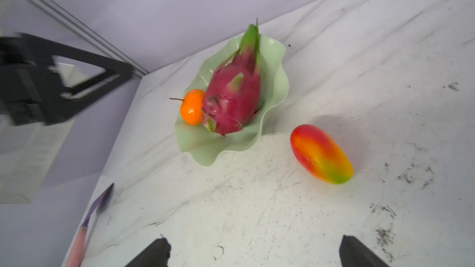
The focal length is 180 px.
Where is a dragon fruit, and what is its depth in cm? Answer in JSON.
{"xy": [231, 102], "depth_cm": 26.6}
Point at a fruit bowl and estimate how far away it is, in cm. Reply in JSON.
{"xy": [198, 141], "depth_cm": 33.0}
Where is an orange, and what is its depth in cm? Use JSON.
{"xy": [191, 111], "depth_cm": 31.7}
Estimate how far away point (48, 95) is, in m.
0.15
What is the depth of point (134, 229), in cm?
39.8
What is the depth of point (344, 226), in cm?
20.4
